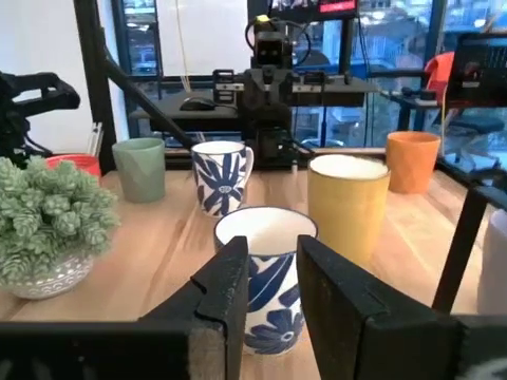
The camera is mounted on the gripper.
the patterned grey pot at (55, 284) side-to-side offset: 19.8 cm to the left
Fingers up or down in cam image for the patterned grey pot at (55, 284): down
the patterned grey pot at (55, 284) depth: 34.3 cm
camera range to the mug at (270, 226): 31.0 cm
